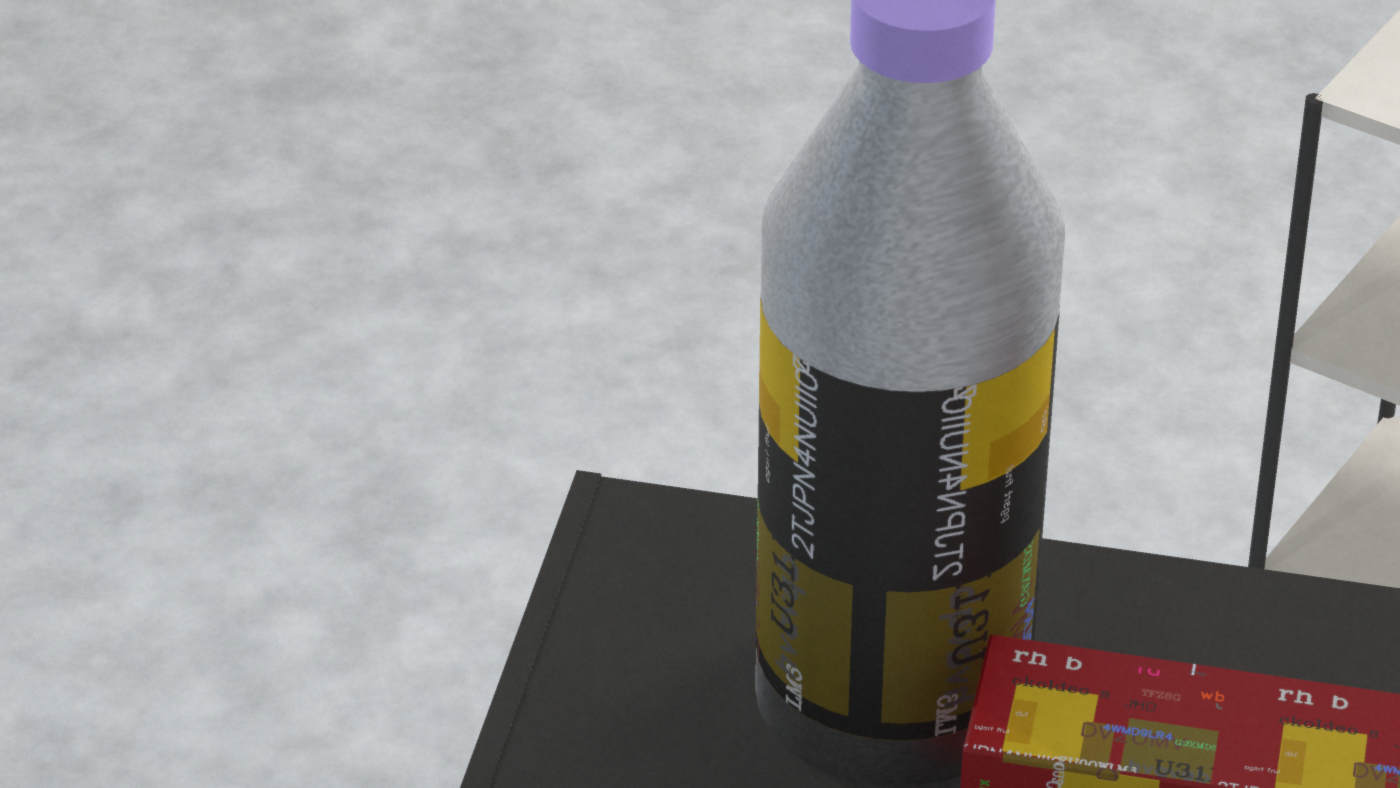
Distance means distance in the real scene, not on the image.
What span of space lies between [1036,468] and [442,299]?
7.919 feet

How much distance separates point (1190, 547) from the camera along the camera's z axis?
9.856 ft

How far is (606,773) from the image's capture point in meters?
0.898

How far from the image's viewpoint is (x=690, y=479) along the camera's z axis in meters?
3.067

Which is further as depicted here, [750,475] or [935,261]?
[750,475]

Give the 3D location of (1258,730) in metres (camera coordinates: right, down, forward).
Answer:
(0.123, 0.074, 0.841)

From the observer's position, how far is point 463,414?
3130 millimetres

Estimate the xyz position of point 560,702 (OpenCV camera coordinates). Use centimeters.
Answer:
(-3.3, 7.4, 91.6)

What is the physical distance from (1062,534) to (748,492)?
25.2 cm

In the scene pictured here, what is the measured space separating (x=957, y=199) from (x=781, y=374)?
0.204 ft

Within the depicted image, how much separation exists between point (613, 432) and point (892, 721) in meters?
2.235

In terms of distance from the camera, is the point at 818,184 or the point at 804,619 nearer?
the point at 818,184

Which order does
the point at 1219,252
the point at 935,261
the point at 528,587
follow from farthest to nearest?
the point at 1219,252 > the point at 528,587 > the point at 935,261

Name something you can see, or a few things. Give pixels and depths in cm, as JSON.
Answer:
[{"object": "bottle", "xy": [902, 401], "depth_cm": 82.1}]

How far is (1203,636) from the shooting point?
3.065ft

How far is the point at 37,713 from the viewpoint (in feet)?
9.381

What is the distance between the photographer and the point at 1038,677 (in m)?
0.854

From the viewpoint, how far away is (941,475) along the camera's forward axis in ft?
2.737
